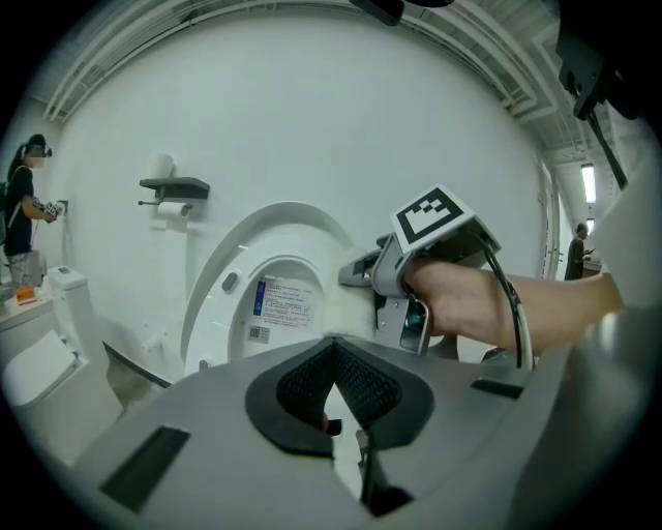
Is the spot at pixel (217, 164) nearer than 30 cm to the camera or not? no
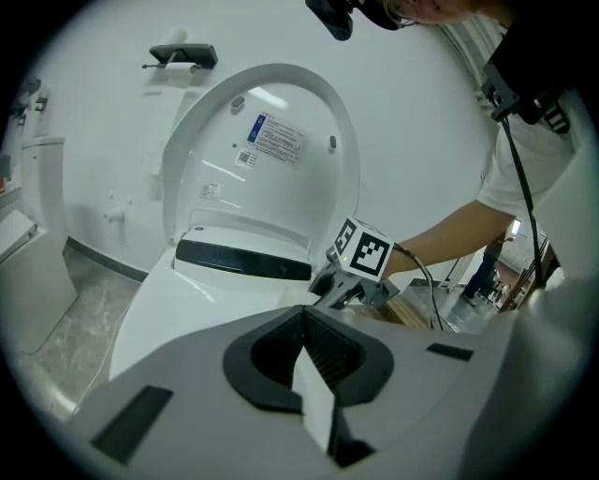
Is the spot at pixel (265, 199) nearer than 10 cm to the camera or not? no
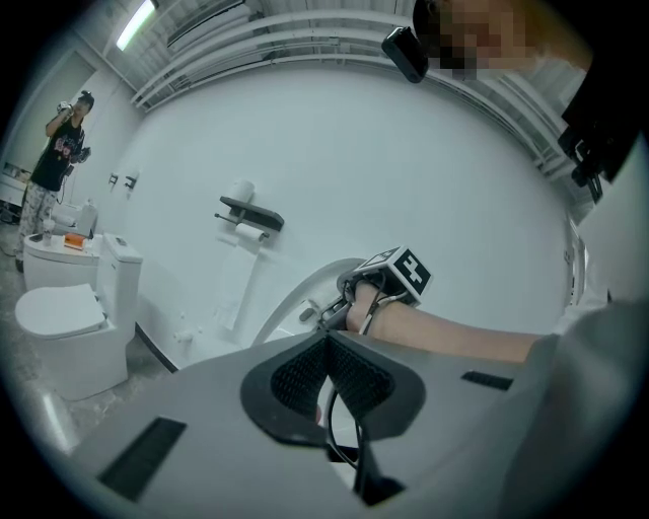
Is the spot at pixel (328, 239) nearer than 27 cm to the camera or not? no
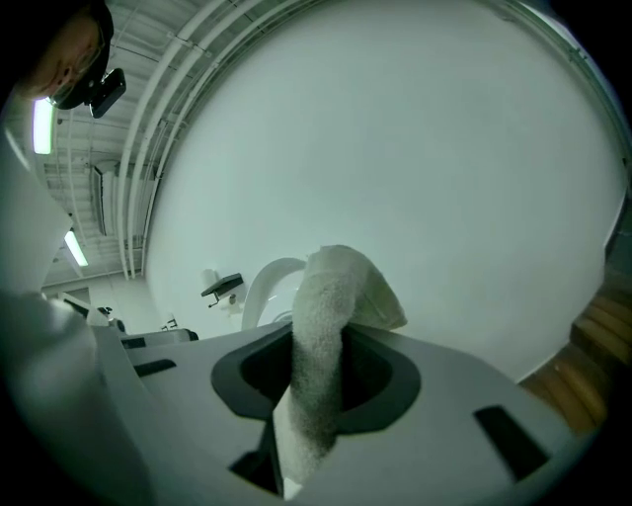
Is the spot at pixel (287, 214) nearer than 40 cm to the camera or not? no
